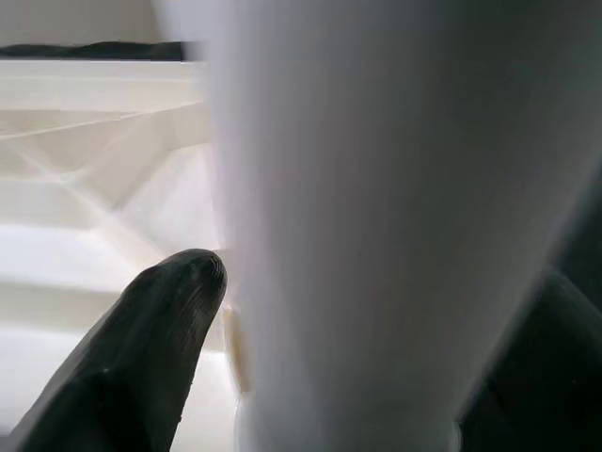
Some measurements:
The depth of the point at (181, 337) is 2.9in.
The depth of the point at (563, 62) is 2.4in.
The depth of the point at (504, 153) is 2.4in.
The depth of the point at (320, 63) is 2.7in.
